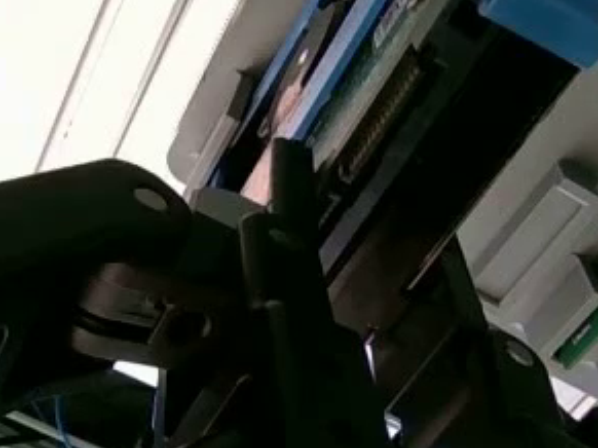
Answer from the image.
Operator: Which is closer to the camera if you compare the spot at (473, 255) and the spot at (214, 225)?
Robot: spot at (214, 225)
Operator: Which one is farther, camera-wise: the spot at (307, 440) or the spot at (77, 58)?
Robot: spot at (77, 58)
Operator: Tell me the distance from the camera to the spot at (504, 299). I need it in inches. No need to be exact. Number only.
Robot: 12
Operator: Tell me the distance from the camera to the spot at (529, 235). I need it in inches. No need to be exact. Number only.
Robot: 11
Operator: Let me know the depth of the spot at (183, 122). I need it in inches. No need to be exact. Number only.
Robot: 11
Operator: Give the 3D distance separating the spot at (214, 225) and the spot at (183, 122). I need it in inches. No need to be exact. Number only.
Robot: 7
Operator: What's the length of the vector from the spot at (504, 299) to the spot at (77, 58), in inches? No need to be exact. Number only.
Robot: 7
